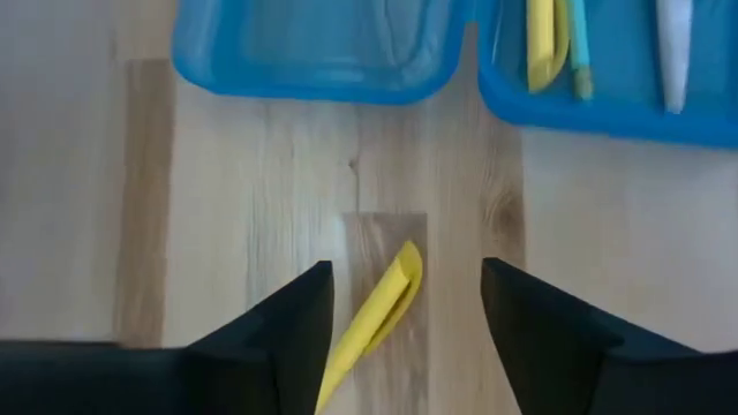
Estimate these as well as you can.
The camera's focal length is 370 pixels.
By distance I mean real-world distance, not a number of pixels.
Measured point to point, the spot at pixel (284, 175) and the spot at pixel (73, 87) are 14.2 centimetres apart.
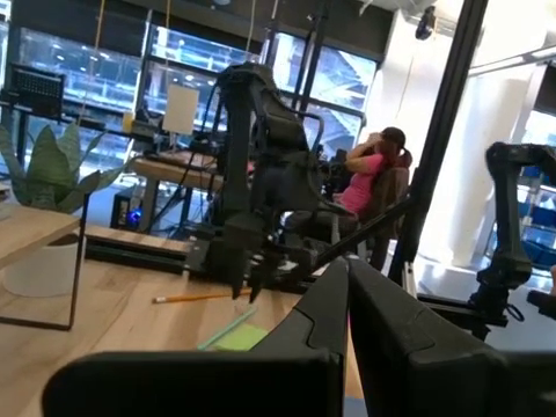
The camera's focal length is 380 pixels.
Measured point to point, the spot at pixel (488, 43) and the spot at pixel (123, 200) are 391.8 centimetres apart.
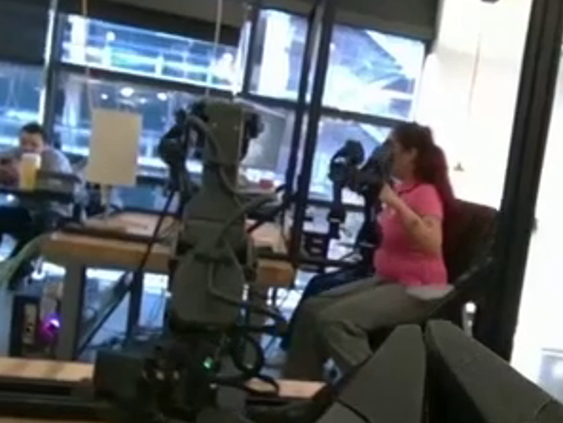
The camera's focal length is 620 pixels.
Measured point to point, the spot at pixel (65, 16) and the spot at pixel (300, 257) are 243.9 centimetres apart.
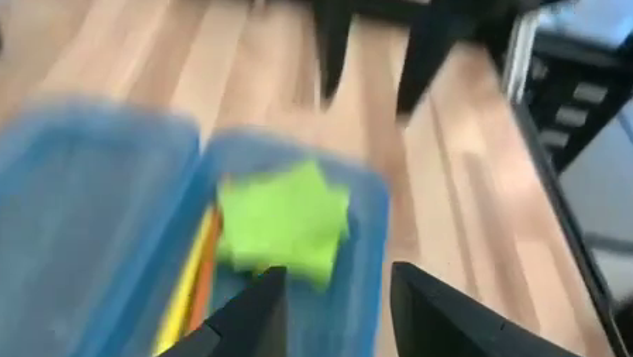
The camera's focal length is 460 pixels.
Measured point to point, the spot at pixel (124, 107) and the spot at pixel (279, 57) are 18.5 centimetres apart.
